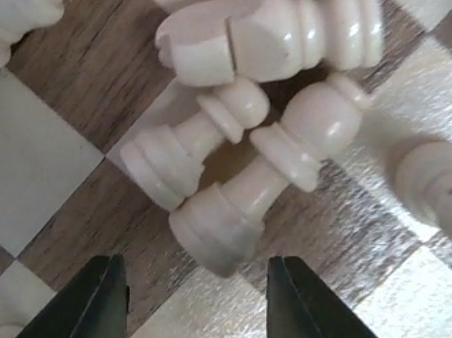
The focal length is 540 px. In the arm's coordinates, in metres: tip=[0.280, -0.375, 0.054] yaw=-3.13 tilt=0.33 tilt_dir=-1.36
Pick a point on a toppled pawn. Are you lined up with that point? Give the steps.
Toppled pawn: at (164, 158)
Going straight down, the gripper lands at: (199, 280)
Offset right in the image ≈ -0.007 m
Offset up in the image ≈ 0.023 m
Image right, in the arm's axes = (cos(yaw), sin(yaw)) = (cos(-3.13), sin(-3.13)) = (-1.000, -0.012)
Image up, in the arm's axes = (-sin(yaw), cos(yaw)) = (0.012, -1.000)
Move = offset right · image right + offset up · image up = -0.007 · (-1.000, -0.012) + 0.023 · (0.012, -1.000) = (0.007, -0.023) m
Goal = tip + move = (0.280, -0.375) + (0.007, -0.023) = (0.287, -0.398) m
Distance to move = √(0.007² + (-0.023)²) = 0.024 m
Lined up (within 0.02 m)? 0.024 ≥ 0.02, so no
